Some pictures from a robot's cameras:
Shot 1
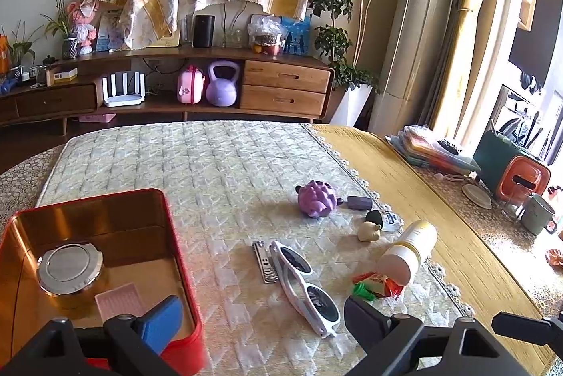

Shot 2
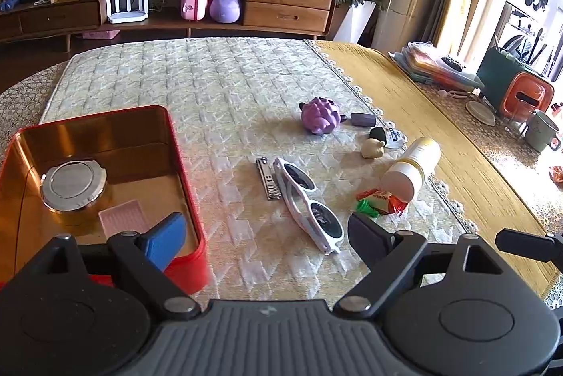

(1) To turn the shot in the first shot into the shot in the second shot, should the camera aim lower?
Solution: yes
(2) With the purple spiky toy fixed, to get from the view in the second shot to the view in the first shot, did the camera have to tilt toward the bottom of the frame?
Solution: no
